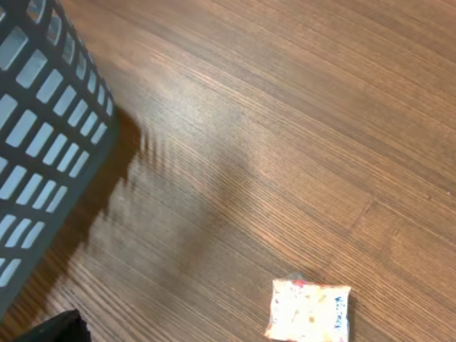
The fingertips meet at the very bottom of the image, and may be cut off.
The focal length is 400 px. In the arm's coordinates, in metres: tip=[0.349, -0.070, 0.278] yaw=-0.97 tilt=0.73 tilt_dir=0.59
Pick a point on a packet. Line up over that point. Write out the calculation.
Packet: at (308, 305)
Going straight down, the gripper lands at: (281, 312)
Gap right in the picture ≈ 0.023 m
Gap up in the picture ≈ 0.006 m
Picture right, in the arm's axes = (cos(yaw), sin(yaw)) = (cos(-0.97), sin(-0.97)) = (0.565, -0.825)
Picture up, in the arm's axes = (-sin(yaw), cos(yaw)) = (0.825, 0.565)
Move = gap right · picture right + gap up · picture up = 0.023 · (0.565, -0.825) + 0.006 · (0.825, 0.565) = (0.018, -0.016) m
New position = tip + move = (0.349, -0.070) + (0.018, -0.016) = (0.367, -0.086) m
Distance to move = √(0.018² + (-0.016)²) = 0.024 m
Lined up before the move (within 0.02 m)? 0.024 ≥ 0.02, so no
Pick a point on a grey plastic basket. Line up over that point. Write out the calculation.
Grey plastic basket: at (7, 122)
Going straight down, the gripper lands at: (281, 312)
Gap right in the picture ≈ -0.180 m
Gap up in the picture ≈ 0.118 m
Picture right, in the arm's axes = (cos(yaw), sin(yaw)) = (cos(-0.97), sin(-0.97)) = (0.565, -0.825)
Picture up, in the arm's axes = (-sin(yaw), cos(yaw)) = (0.825, 0.565)
Move = gap right · picture right + gap up · picture up = -0.180 · (0.565, -0.825) + 0.118 · (0.825, 0.565) = (-0.004, 0.215) m
New position = tip + move = (0.349, -0.070) + (-0.004, 0.215) = (0.345, 0.145) m
Distance to move = √((-0.004)² + 0.215²) = 0.215 m
Lined up before the move (within 0.02 m)? 0.215 ≥ 0.02, so no
